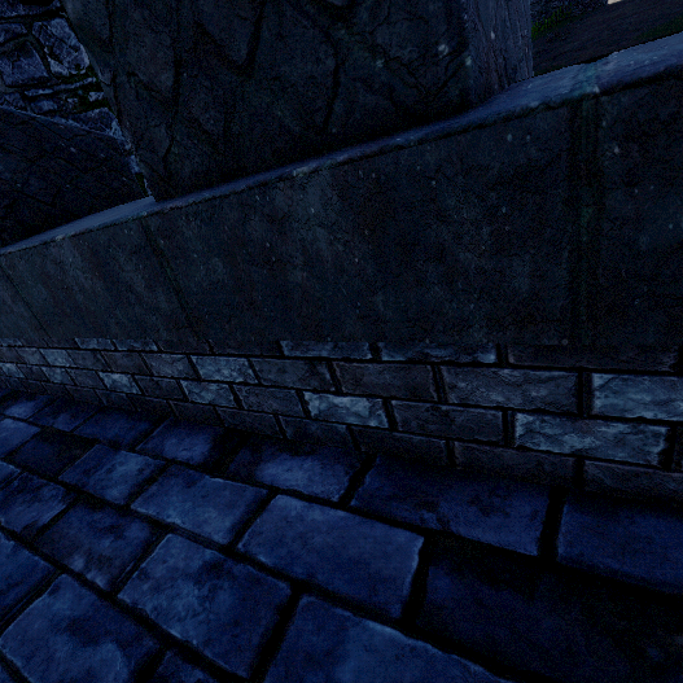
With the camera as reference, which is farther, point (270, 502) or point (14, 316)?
point (14, 316)

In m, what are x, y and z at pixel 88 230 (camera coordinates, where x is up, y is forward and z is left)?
(0.46, 1.66, 1.05)

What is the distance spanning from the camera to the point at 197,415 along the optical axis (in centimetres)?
210

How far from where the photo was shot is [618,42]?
15.0 m

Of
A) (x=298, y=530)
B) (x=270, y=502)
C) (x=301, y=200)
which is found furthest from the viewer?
(x=270, y=502)

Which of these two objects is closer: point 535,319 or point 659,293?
point 659,293

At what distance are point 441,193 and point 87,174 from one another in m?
3.20

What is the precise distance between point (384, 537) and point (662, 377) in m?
0.85

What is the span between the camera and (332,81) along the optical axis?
1215 mm

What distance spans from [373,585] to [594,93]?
124 centimetres

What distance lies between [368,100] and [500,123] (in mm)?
489

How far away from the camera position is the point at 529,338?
3.51 ft

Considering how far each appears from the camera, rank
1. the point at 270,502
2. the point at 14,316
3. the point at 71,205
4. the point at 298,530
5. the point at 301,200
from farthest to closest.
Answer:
the point at 71,205 > the point at 14,316 > the point at 270,502 > the point at 298,530 > the point at 301,200

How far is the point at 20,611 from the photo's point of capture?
4.46 feet

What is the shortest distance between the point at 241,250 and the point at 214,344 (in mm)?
512

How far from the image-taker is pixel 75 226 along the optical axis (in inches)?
83.6

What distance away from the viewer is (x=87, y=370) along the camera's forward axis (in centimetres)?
242

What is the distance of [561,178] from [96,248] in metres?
1.68

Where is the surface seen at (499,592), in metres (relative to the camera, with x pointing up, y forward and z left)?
(-0.65, 1.08, -0.41)

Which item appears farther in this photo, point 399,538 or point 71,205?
point 71,205

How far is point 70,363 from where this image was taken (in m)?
2.48

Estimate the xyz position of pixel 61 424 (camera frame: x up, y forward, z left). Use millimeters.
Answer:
(-537, 2548, 1811)

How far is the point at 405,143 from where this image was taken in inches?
38.0
